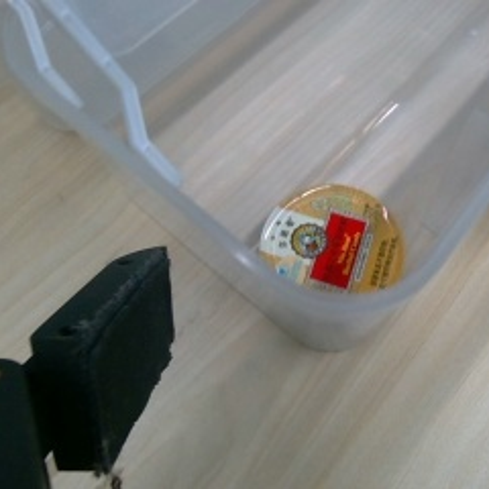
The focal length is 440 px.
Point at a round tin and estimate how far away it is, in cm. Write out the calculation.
Location: (331, 237)
Opposite edges: (264, 227), (401, 247)
Apparent size = sqrt((401 - 264)^2 + (247 - 227)^2) = 138 px
True size ≈ 6.7 cm
Depth = focal length * true size / apparent size = 440 * 6.7 / 138 = 21.4 cm
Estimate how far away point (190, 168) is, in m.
0.261
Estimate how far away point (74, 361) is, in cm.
6.4
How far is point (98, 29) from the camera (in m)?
0.308
